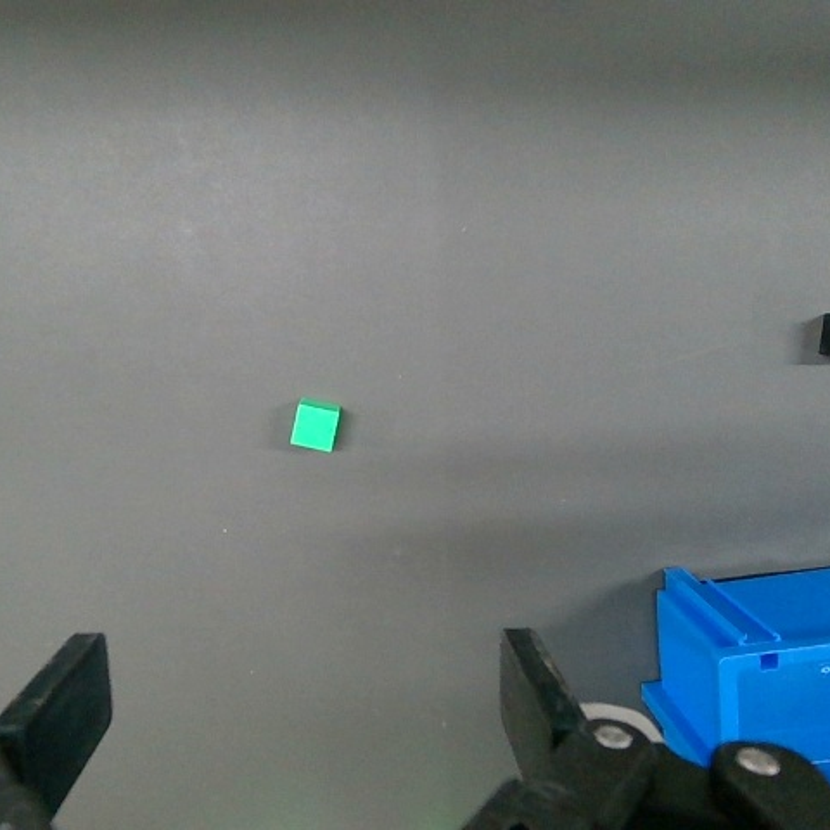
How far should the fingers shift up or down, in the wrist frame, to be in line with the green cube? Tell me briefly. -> Estimate: 22 mm up.
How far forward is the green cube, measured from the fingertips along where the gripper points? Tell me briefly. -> Something like 426 mm.
